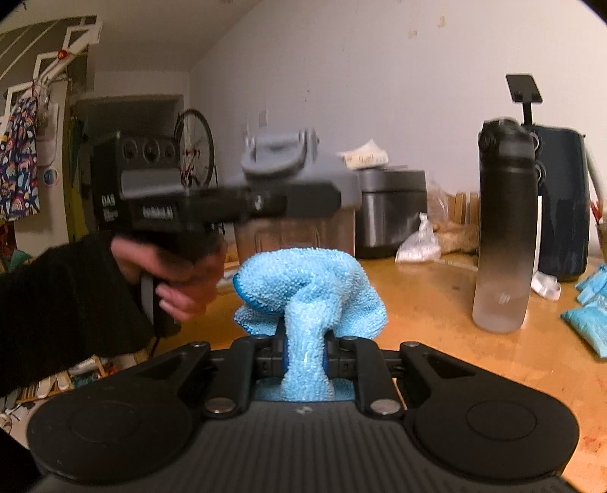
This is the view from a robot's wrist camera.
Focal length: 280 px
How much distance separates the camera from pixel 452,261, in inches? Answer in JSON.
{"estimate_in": 22.3}
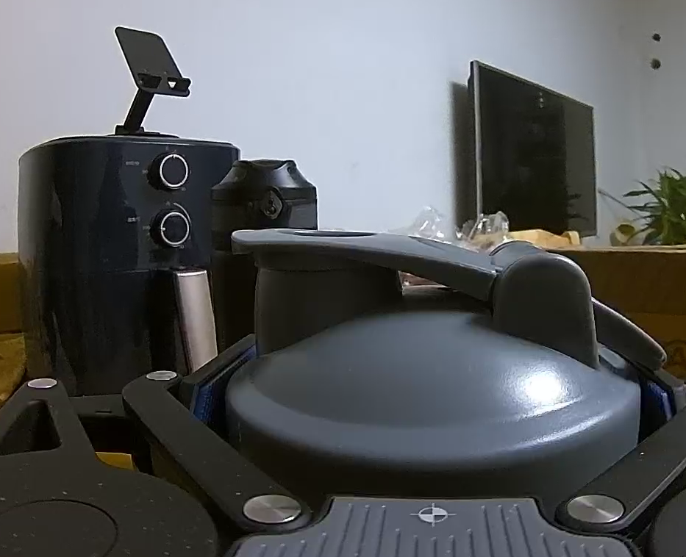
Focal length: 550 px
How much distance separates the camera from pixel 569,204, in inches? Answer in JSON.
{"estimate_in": 77.7}
